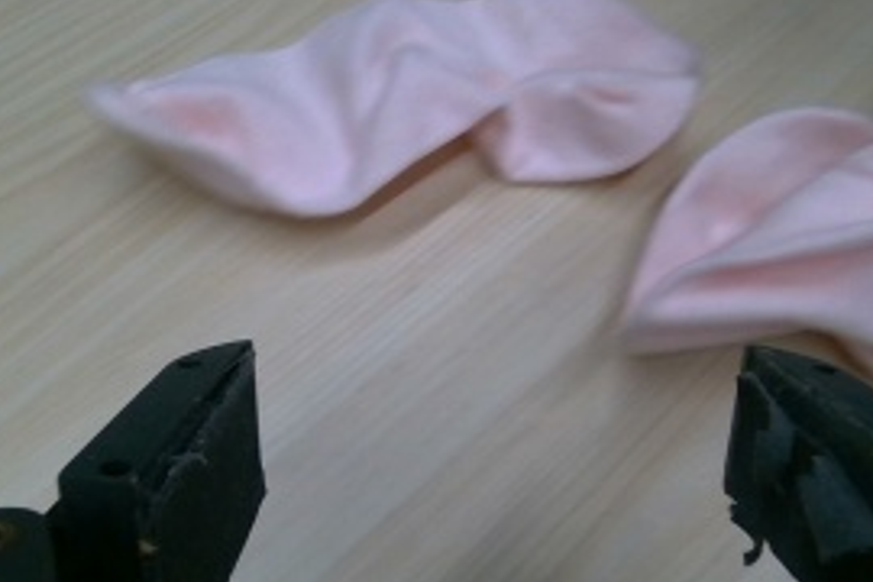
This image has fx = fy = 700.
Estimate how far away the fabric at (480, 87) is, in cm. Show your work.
Real size ≈ 16.4 cm
Opposite edges: (129, 136), (693, 58)
Size in the image = √((693 − 129)² + (136 − 58)²) = 569 px
Depth = focal length × real size ÷ size in the image = 700 × 16.4 ÷ 569 = 20.2 cm
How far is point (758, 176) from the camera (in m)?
0.182
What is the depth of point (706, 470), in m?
0.156
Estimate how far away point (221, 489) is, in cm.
8.5
